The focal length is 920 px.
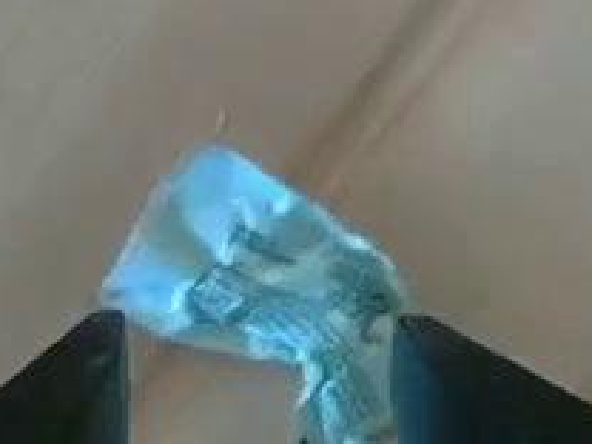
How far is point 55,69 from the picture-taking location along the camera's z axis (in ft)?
0.443

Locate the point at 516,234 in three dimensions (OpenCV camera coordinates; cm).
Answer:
(3.3, 0.2, 14.4)

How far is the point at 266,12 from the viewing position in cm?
13.7

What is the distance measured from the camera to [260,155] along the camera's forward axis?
139mm

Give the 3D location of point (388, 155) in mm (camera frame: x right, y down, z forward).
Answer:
(13, -10, 141)

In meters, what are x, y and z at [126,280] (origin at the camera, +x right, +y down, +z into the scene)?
(-0.025, 0.009, 0.135)

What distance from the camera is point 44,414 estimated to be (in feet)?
0.250

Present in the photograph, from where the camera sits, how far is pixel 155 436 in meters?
0.142

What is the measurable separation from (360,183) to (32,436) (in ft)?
0.260

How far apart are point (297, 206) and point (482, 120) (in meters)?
0.033

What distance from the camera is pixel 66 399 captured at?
79 mm

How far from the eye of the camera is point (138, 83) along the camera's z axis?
137 millimetres

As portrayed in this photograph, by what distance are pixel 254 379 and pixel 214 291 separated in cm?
1.9

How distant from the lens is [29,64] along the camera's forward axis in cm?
13.5

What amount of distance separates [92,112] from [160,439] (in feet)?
0.169

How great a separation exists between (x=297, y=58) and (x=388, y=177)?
0.023 m

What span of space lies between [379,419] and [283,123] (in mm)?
45

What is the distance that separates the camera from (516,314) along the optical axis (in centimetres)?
14.5
